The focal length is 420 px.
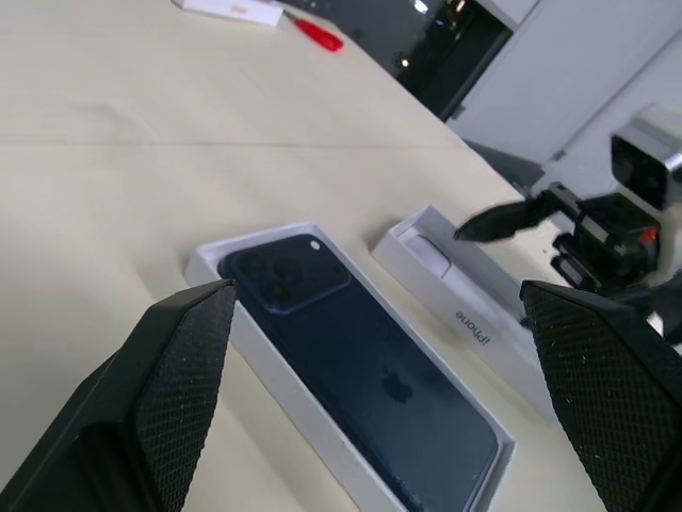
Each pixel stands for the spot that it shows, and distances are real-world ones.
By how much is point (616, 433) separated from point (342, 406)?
0.416 ft

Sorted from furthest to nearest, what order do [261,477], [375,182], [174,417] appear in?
[375,182]
[261,477]
[174,417]

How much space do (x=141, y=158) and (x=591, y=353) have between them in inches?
10.19

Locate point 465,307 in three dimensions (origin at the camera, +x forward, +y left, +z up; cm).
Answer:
(30.1, -8.8, -3.5)

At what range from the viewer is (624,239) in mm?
240

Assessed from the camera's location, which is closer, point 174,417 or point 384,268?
point 174,417

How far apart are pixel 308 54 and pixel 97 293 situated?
526 millimetres

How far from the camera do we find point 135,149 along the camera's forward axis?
0.848ft

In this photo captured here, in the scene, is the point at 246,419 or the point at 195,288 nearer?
the point at 195,288

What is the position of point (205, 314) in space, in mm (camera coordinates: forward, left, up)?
(83, 27, -11)

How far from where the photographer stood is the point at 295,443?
17.7 centimetres

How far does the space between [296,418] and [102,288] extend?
3.99 inches

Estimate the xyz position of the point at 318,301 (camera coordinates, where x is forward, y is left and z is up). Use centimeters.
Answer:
(22.0, 1.2, -2.2)

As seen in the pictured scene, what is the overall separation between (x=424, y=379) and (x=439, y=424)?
0.081ft

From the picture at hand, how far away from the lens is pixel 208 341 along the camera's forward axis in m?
0.084

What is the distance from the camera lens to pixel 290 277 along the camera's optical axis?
0.221m

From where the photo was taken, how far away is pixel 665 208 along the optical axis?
234mm

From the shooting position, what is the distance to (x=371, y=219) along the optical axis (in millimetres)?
354

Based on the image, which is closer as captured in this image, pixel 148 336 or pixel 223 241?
pixel 148 336

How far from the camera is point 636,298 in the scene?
247 millimetres

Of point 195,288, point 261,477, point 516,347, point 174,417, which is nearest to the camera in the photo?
point 174,417

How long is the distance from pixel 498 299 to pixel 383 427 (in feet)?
0.716

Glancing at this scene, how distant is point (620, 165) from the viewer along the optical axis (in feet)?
0.793
